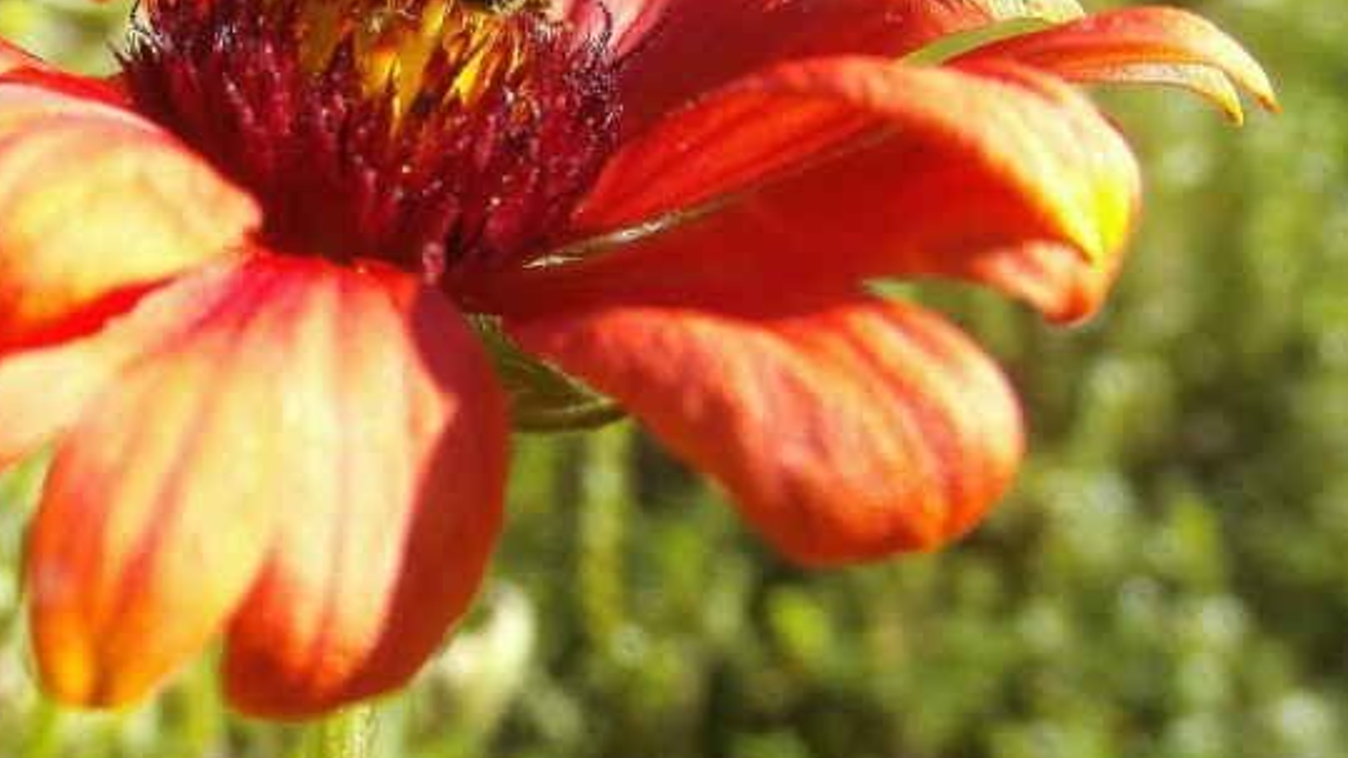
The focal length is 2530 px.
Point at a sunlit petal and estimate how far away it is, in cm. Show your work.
Position in the image: (861, 193)
Edge pixels: (496, 288), (1131, 158)
Apparent span = sqrt((1131 - 496)^2 + (288 - 158)^2) = 648 px
Actual span ≈ 2.3 cm
Depth = focal length * actual span / apparent span = 2530 * 2.3 / 648 = 9.0 cm
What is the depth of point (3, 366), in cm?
7.9
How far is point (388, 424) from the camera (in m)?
0.081
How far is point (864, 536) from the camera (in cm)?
7.8
